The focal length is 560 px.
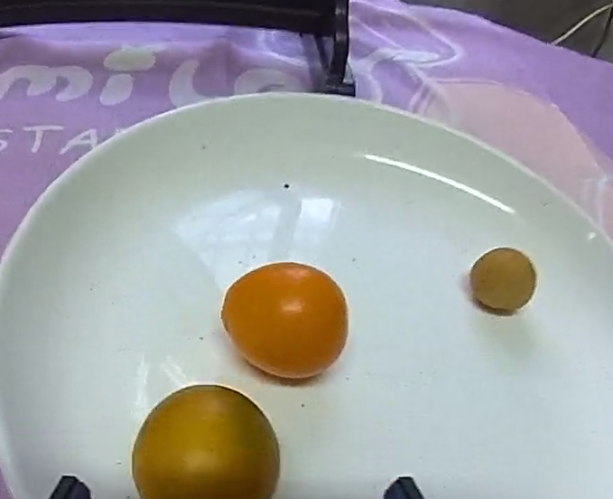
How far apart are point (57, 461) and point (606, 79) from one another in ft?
1.71

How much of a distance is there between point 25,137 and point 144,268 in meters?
0.11

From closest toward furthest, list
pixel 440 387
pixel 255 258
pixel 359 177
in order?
pixel 440 387 < pixel 255 258 < pixel 359 177

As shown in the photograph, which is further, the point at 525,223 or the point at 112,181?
the point at 525,223

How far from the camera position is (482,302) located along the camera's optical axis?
22.1cm

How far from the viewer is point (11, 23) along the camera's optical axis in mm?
305

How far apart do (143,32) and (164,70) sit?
0.186 feet

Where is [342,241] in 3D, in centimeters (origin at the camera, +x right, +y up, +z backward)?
(1.5, 0.3, -23.4)

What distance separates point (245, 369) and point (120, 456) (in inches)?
2.02

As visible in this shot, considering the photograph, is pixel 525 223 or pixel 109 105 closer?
pixel 525 223

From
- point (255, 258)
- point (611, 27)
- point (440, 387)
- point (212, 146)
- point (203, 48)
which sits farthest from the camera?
point (611, 27)

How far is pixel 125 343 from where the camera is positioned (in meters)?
0.18

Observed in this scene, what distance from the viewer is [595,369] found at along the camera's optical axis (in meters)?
0.21

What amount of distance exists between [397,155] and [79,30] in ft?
0.76

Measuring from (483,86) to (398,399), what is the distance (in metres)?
0.26

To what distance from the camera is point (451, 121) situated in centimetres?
32.5

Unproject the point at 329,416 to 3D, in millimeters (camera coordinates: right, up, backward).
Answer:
(8, -53, -174)

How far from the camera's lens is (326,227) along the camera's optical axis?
238mm

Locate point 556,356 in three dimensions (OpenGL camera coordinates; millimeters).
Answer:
(106, -40, -213)

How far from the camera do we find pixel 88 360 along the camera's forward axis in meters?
0.17

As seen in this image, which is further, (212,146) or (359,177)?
(359,177)

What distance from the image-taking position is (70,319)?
0.17 m

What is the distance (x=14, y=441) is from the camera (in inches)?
4.65
